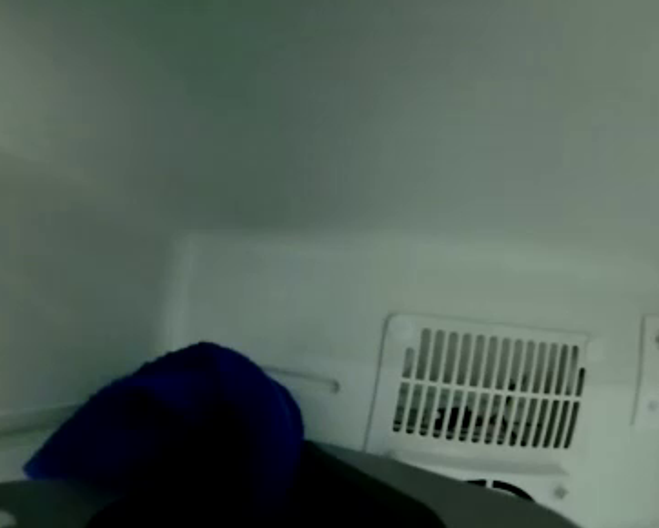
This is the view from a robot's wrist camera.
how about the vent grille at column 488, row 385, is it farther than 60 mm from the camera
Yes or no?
Yes.
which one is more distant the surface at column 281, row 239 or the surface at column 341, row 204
surface at column 281, row 239
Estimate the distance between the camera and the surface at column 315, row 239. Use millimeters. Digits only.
132
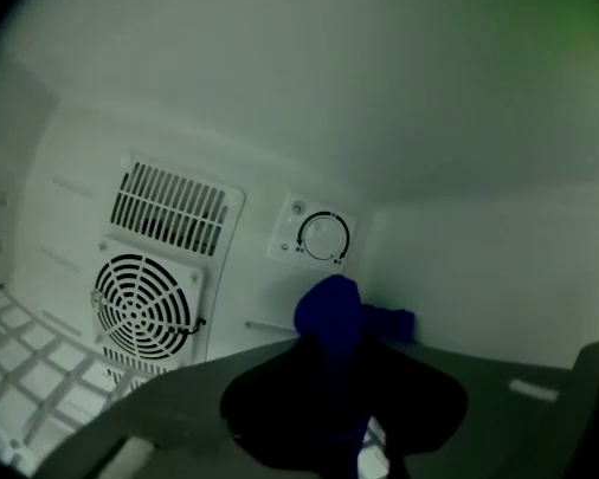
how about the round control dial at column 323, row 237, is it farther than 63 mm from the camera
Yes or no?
Yes.
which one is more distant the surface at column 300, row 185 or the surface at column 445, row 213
surface at column 300, row 185
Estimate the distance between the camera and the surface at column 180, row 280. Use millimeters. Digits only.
117
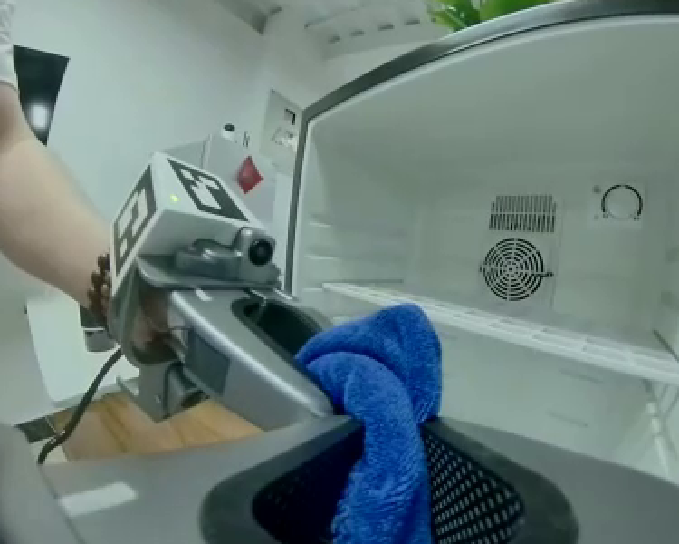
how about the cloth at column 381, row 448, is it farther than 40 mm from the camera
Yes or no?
Yes.
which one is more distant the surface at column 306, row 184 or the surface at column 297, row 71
surface at column 297, row 71
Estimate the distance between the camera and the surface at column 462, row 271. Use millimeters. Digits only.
367
